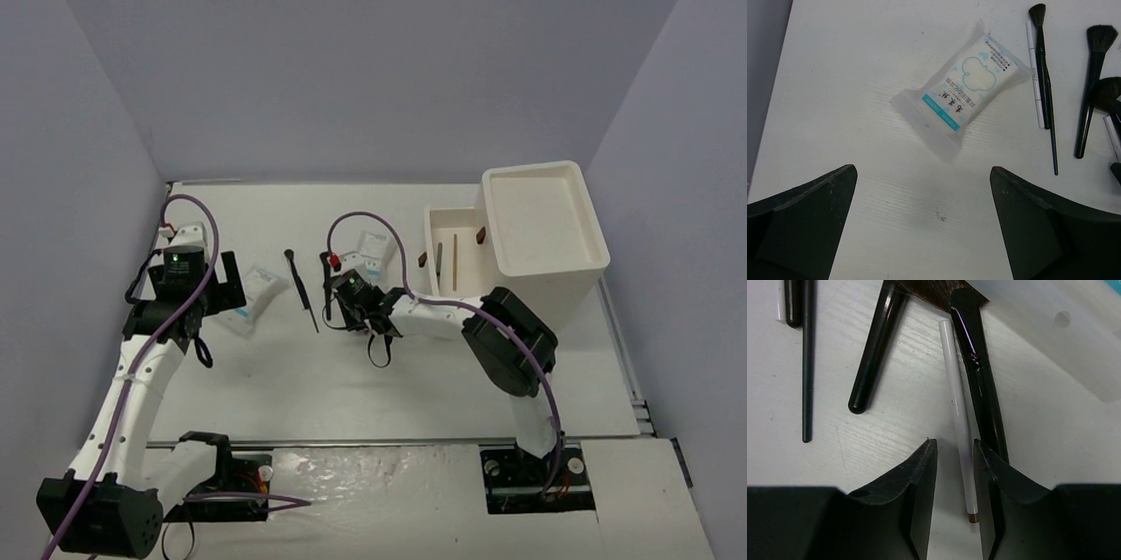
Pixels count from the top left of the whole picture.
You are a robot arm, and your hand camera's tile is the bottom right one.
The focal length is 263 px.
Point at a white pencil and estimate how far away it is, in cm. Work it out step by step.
Position in the image: (956, 403)
Edge pixels: (946, 319), (976, 523)
Size in the image = √((976 - 946)² + (523 - 319)²) = 206 px
Actual size ≈ 12.2 cm
Distance = focal length · actual size / size in the image = 263 · 12.2 / 206 = 15.6 cm
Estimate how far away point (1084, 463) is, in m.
0.16
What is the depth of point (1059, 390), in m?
0.15
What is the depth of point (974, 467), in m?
0.14
